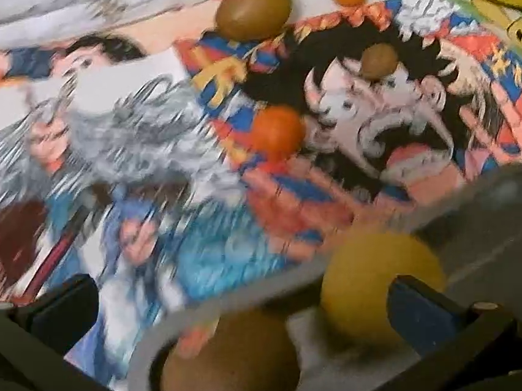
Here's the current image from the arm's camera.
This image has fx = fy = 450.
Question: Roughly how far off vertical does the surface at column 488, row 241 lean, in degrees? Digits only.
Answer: 88

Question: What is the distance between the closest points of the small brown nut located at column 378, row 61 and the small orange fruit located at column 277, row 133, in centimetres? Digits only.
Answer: 8

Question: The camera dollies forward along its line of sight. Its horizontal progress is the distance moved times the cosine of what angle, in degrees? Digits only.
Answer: 57

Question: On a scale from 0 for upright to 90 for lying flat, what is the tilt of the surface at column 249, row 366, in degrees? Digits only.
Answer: 72

